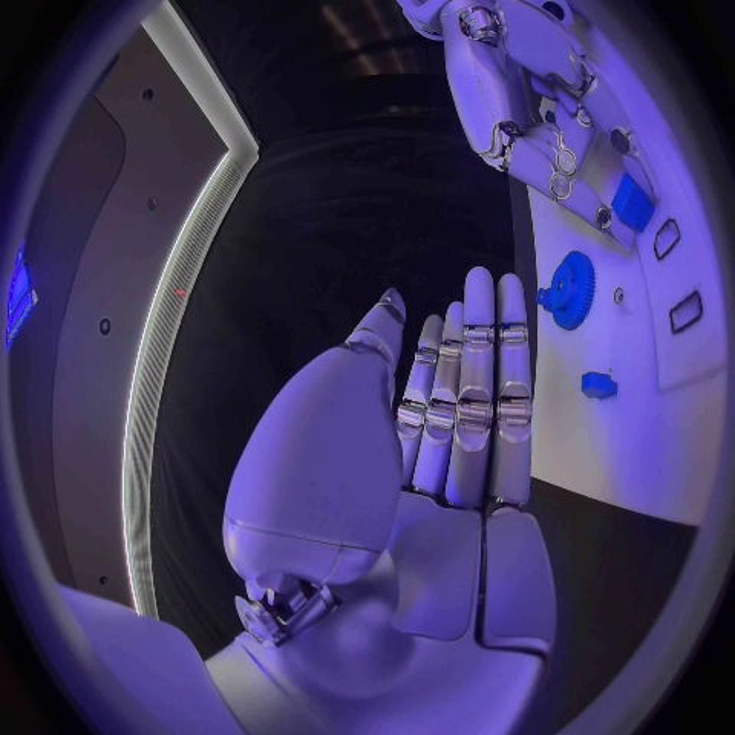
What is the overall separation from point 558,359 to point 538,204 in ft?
0.677

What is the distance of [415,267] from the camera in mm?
593

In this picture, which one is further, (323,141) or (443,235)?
(323,141)

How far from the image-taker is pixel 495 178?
578 millimetres

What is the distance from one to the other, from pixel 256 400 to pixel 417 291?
604mm

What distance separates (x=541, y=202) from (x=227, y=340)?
1017 millimetres

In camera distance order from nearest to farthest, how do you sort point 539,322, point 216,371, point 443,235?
point 539,322 < point 443,235 < point 216,371

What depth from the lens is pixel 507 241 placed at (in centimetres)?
53.5

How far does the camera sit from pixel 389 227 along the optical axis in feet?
2.089

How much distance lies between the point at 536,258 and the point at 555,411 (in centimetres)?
17.6

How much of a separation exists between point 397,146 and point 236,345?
0.945 m

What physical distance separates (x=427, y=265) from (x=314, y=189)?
587 mm

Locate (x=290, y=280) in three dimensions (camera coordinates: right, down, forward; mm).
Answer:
(-299, -252, 703)

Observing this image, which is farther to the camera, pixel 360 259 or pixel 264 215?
pixel 264 215

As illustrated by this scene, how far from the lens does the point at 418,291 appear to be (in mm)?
578

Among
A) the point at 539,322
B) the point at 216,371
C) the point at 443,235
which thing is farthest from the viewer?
the point at 216,371

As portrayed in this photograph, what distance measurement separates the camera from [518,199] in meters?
0.283

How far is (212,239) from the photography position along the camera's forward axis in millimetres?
925

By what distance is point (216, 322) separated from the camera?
2.580 ft

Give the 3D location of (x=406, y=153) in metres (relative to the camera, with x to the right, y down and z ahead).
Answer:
(0.140, -0.702, 0.680)

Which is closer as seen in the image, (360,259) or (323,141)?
(360,259)

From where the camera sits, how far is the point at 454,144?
25.25 inches

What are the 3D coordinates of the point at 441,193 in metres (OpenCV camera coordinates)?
(0.243, -0.488, 0.614)
